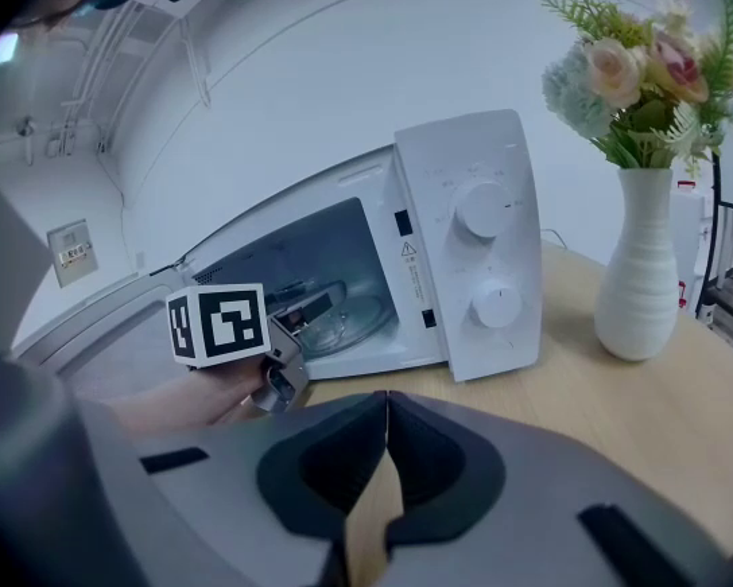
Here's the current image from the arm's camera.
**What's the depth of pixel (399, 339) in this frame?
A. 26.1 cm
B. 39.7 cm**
A. 26.1 cm

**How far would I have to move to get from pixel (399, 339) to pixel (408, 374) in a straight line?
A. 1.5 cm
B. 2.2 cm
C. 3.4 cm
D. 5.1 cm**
D. 5.1 cm

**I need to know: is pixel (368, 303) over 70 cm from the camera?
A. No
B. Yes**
A. No

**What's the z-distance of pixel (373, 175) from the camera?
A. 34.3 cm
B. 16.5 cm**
B. 16.5 cm

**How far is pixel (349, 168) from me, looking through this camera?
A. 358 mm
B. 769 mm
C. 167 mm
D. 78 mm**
C. 167 mm

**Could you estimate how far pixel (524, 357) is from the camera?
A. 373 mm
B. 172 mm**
B. 172 mm

